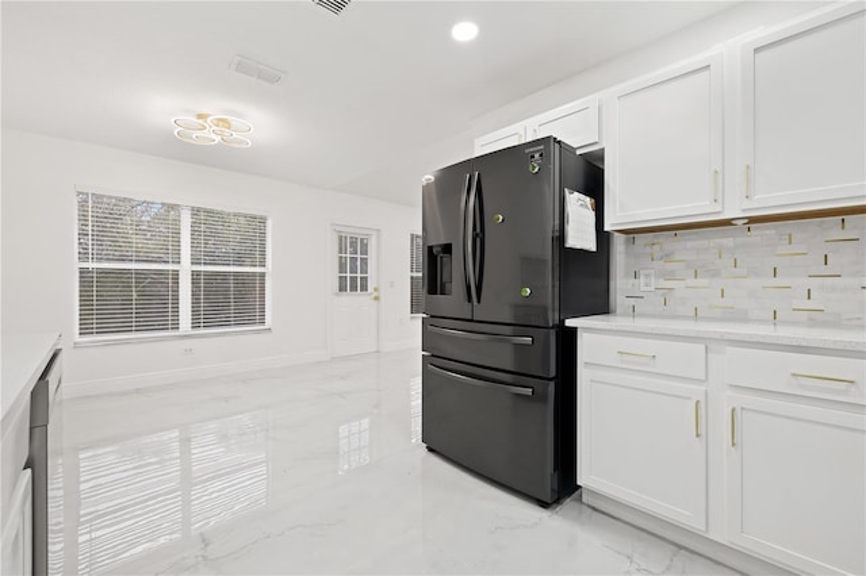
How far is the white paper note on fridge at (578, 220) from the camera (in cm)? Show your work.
Endpoints: (580, 193), (580, 249)
Actual size ≈ 28.7 cm
Apparent size = 249 − 193 = 56 px
Focal length ≈ 400 px
Depth = focal length × actual size / apparent size = 400 × 28.7 / 56 = 205.0 cm
